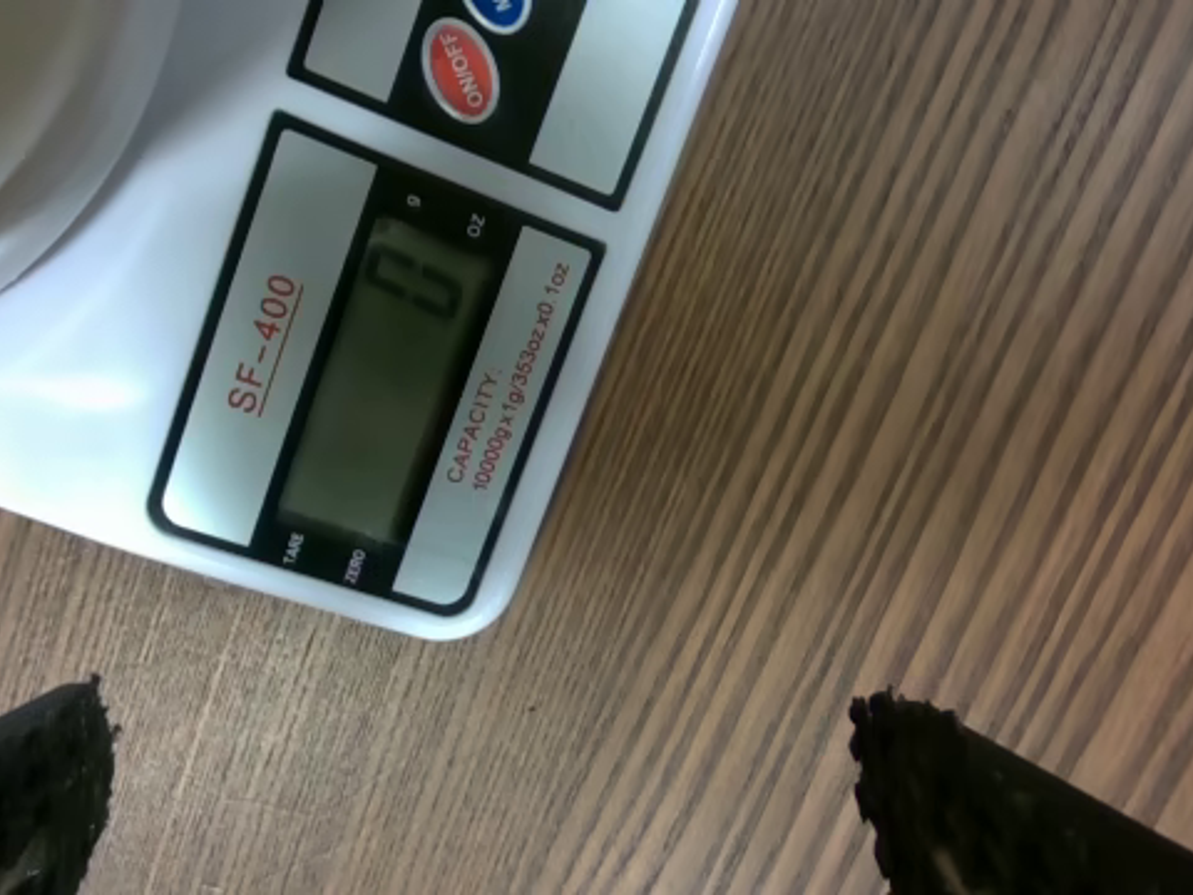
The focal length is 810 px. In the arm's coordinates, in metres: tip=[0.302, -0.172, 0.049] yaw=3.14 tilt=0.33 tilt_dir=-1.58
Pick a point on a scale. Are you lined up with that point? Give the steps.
Scale: pixel (267, 386)
Where the gripper would land: (498, 612)
Offset right in the picture ≈ -0.037 m
Offset up in the picture ≈ 0.039 m
Picture right, in the arm's axes = (cos(yaw), sin(yaw)) = (cos(3.14), sin(3.14)) = (-1.000, 0.002)
Picture up, in the arm's axes = (-sin(yaw), cos(yaw)) = (-0.002, -1.000)
Move = offset right × picture right + offset up × picture up = -0.037 × (-1.000, 0.002) + 0.039 × (-0.002, -1.000) = (0.037, -0.039) m
Target = tip + move = (0.302, -0.172) + (0.037, -0.039) = (0.339, -0.211) m
Distance to move = √(0.037² + (-0.039)²) = 0.054 m
Lined up (within 0.02 m)? 0.054 ≥ 0.02, so no
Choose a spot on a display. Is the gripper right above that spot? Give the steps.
Display: pixel (421, 284)
Where the gripper would land: (498, 612)
Offset right in the picture ≈ -0.013 m
Offset up in the picture ≈ 0.055 m
Picture right, in the arm's axes = (cos(yaw), sin(yaw)) = (cos(3.14), sin(3.14)) = (-1.000, 0.002)
Picture up, in the arm's axes = (-sin(yaw), cos(yaw)) = (-0.002, -1.000)
Move = offset right × picture right + offset up × picture up = -0.013 × (-1.000, 0.002) + 0.055 × (-0.002, -1.000) = (0.013, -0.055) m
Target = tip + move = (0.302, -0.172) + (0.013, -0.055) = (0.315, -0.227) m
Distance to move = √(0.013² + (-0.055)²) = 0.057 m
Lined up (within 0.02 m)? 0.057 ≥ 0.02, so no
